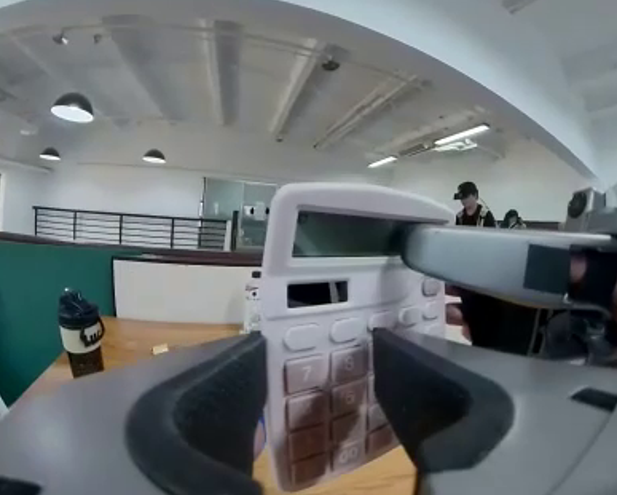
### If you measured from the camera, would pixel (490,173) or the keypad at (341,328) be closer?
keypad at (341,328)

### Pixel (252,125) or pixel (118,256), which one's closer?
pixel (118,256)

### Is pixel (394,269) in excess of 9.4 inches from the lens? Answer yes or no.
no

### Could you estimate how far pixel (485,102) is from the camera (inches)? Leave out the unit.
52.4

### Find out if pixel (311,98) is farther than 60 inches from the camera
Answer yes or no.
yes

